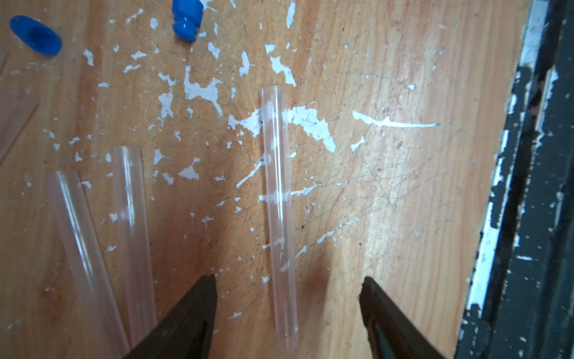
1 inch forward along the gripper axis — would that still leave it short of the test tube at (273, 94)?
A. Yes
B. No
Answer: A
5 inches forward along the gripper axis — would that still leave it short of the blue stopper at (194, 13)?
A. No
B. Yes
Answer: A
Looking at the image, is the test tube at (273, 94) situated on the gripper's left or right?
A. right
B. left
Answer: B
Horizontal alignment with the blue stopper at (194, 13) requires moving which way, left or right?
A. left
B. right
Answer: A
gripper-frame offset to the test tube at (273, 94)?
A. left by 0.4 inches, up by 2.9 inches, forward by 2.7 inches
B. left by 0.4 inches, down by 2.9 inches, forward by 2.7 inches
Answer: A
